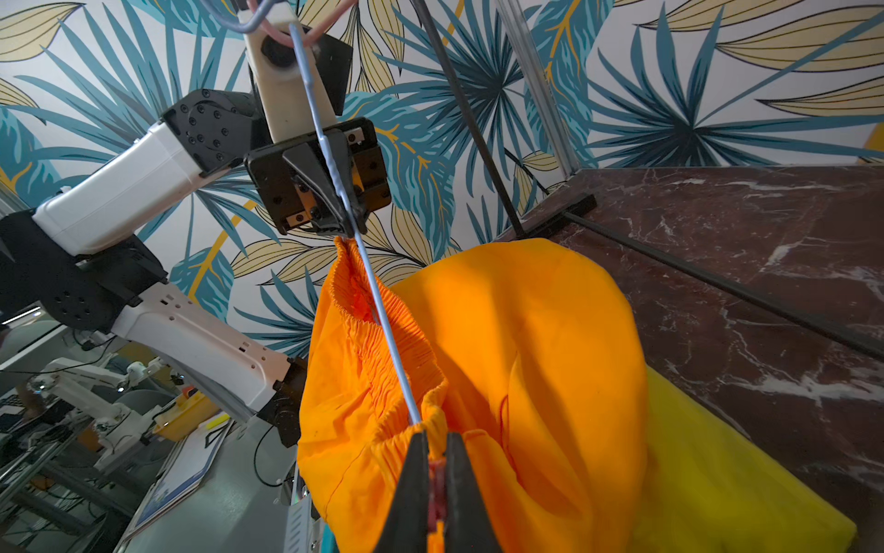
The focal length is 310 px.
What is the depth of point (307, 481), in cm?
22.9
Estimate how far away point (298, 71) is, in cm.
19.9
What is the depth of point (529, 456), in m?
0.16
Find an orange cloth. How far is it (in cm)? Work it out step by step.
Position in the image: (514, 327)
Endpoints: (303, 396), (645, 396)
Apparent size = 645 - 303 = 342 px
True size ~ 25.9 cm
Distance from the camera = focal length * true size / apparent size = 310 * 25.9 / 342 = 23.5 cm
